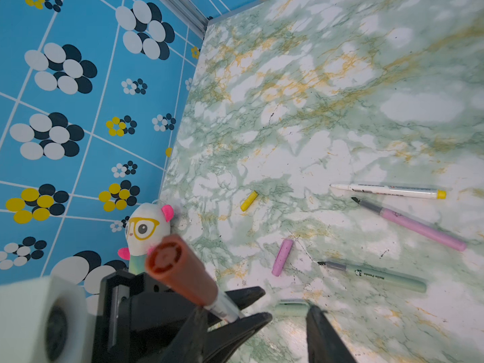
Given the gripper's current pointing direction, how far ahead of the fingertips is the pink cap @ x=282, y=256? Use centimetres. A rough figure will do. 21 cm.
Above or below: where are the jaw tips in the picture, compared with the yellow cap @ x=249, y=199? Below.
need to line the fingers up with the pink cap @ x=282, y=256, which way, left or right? Right.
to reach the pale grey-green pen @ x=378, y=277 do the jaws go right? Yes.
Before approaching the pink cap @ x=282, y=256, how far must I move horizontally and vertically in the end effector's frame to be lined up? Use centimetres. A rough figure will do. 5 cm right; 15 cm down.
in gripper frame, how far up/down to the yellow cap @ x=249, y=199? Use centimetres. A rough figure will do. 11 cm down.
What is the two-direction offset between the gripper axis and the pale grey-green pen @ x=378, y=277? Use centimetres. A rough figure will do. 15 cm right; 12 cm down.
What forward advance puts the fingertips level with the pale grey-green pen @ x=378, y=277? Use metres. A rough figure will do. 0.14 m.
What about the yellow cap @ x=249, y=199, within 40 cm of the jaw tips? Yes.
